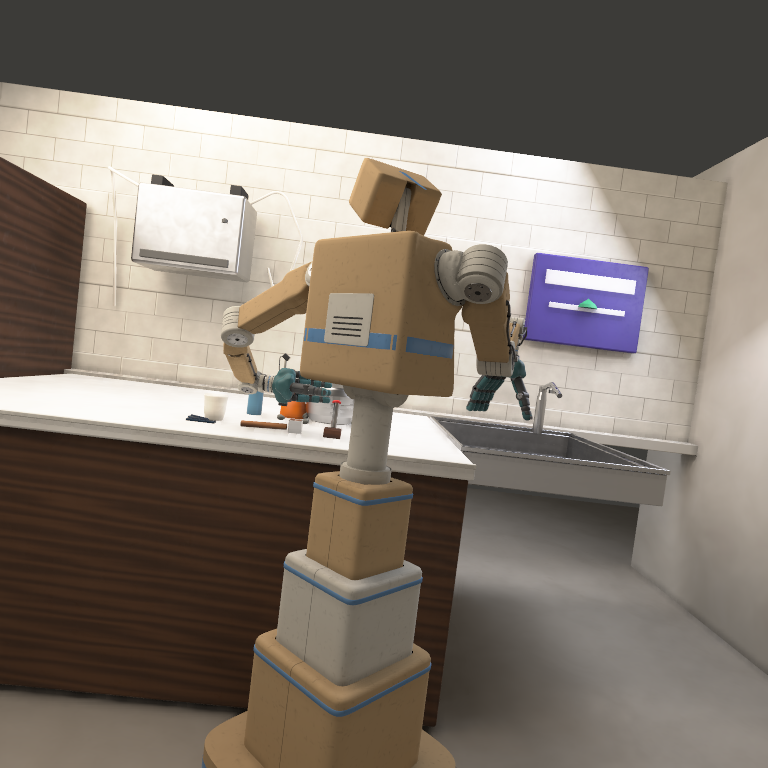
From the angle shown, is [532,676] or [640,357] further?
[640,357]

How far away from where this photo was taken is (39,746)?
1.53m

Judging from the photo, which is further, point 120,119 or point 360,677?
point 120,119

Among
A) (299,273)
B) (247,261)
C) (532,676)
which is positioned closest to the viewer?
(299,273)

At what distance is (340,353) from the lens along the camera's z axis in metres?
1.26

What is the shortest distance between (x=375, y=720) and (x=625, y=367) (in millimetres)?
2581

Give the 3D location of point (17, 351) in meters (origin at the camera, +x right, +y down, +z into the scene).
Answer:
(-1.739, -0.154, 2.580)

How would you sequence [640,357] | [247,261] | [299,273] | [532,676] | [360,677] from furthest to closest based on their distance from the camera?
[640,357], [247,261], [532,676], [299,273], [360,677]

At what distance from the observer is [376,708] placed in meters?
1.22

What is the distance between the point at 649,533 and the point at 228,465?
9.656 feet

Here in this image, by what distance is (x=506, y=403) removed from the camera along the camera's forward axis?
3.18m

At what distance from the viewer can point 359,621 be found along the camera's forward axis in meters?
1.20

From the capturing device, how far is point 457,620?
102.11 inches

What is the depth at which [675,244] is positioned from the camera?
3.16 m

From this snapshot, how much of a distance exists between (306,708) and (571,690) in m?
1.38

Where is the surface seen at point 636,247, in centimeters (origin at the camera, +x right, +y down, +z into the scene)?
(146.5, -79.2, 315.6)

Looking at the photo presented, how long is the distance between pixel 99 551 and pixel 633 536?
4.07m

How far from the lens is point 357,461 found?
130.3cm

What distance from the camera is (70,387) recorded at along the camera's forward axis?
7.867 feet

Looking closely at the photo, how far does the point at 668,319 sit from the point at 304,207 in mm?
2210

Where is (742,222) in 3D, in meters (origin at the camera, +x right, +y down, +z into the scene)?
(1.965, -0.885, 2.980)

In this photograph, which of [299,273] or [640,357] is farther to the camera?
[640,357]

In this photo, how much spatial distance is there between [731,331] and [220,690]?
9.807 feet
